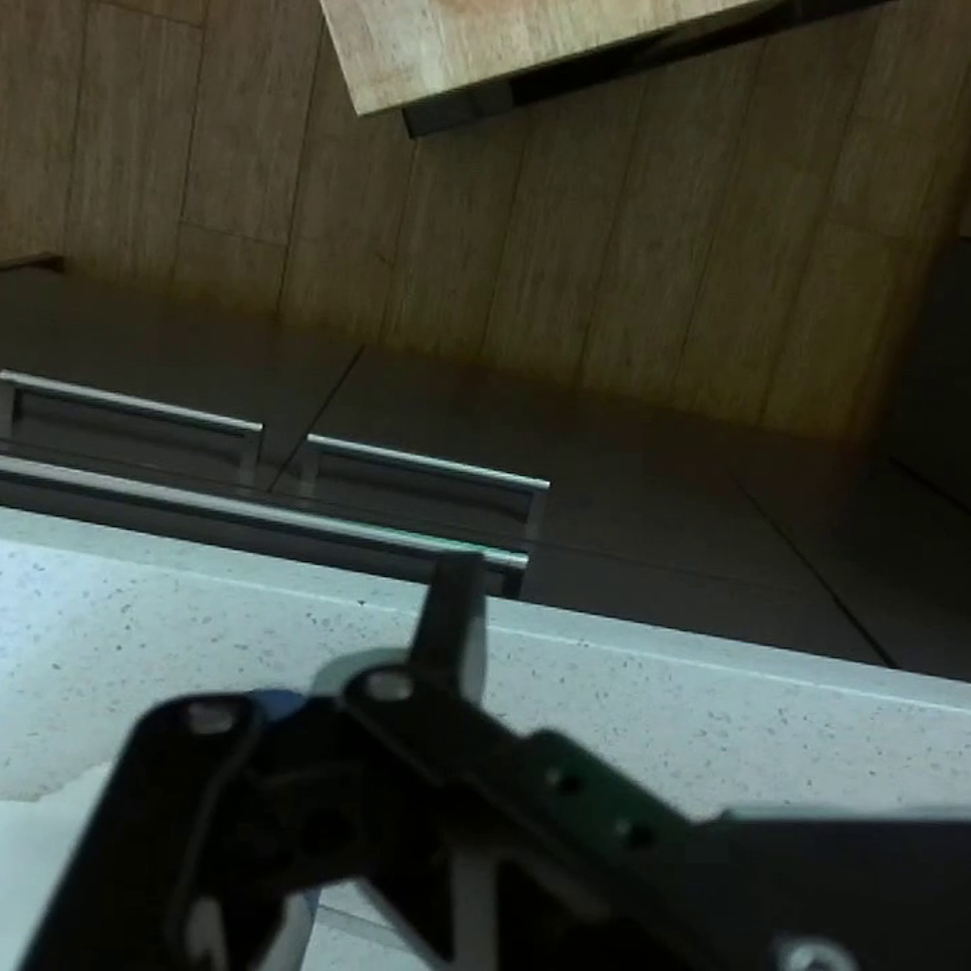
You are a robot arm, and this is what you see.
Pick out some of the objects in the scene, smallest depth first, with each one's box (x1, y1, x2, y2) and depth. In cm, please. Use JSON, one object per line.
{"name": "dark kitchen drawer", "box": [522, 548, 883, 665], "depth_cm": 62.5}
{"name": "dark kitchen drawer", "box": [309, 349, 812, 588], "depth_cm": 87.3}

